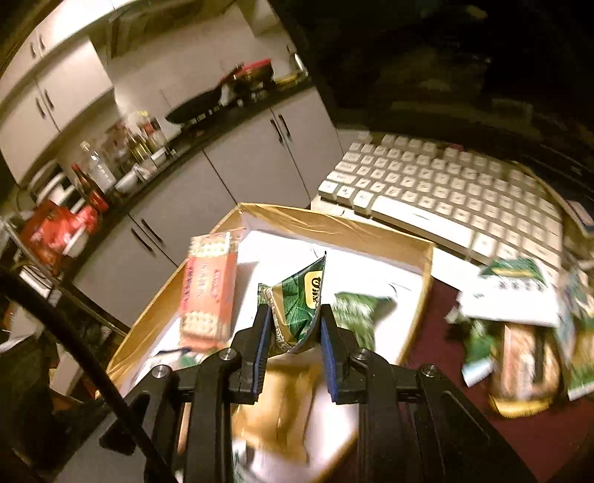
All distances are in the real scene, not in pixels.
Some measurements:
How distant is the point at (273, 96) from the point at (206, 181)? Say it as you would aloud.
twenty inches

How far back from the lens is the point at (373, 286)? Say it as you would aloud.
seven inches

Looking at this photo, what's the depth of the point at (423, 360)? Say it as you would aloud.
five inches

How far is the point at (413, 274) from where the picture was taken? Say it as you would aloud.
seven inches

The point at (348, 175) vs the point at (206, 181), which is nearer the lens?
the point at (348, 175)

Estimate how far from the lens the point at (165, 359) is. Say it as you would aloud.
seven inches

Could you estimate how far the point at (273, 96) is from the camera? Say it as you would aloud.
thirty-four inches

